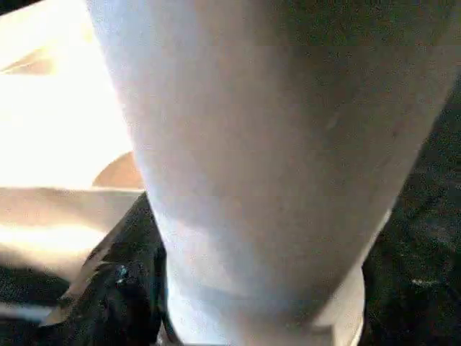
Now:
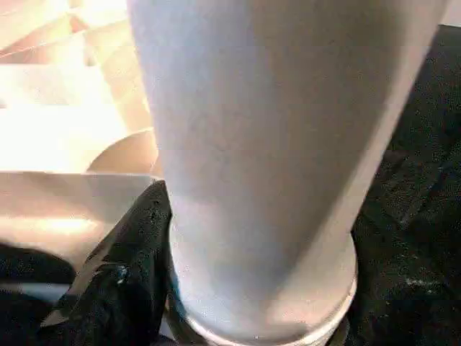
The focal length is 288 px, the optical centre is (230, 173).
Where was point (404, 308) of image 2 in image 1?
on the gripper
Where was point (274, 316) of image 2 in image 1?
out of view
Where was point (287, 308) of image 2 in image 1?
out of view
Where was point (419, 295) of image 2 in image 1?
on the gripper
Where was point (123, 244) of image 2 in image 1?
on the gripper
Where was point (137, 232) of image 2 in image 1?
on the gripper
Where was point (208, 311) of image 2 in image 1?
out of view
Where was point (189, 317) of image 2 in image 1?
out of view
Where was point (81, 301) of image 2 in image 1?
on the gripper
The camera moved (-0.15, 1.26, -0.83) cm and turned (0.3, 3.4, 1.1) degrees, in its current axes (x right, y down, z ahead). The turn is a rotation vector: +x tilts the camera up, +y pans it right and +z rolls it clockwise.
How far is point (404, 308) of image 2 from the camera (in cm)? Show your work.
Same point in image 1: it moves with the camera, so can't triangulate
Depth by eye ≈ 6.2 cm
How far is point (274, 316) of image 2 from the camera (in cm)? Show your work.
Same point in image 1: out of view, so can't triangulate
Depth by eye ≈ 6.9 cm
